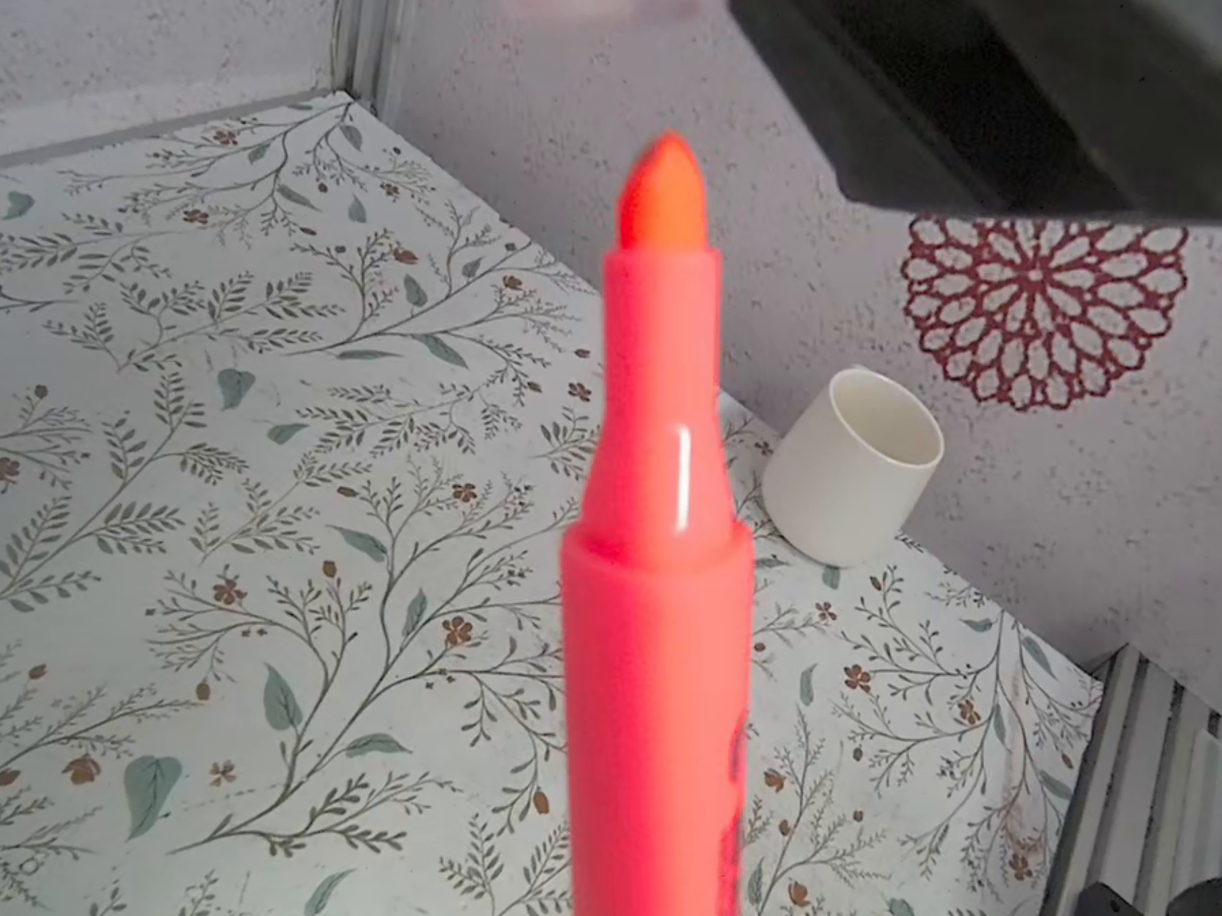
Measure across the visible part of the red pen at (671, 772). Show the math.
Physical size ~ 1.4 cm
Edge pixels: (568, 772), (742, 772)
Apparent size = 742 - 568 = 174 px
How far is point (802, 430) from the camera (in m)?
0.572
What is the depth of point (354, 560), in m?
0.462
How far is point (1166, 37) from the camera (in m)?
0.068
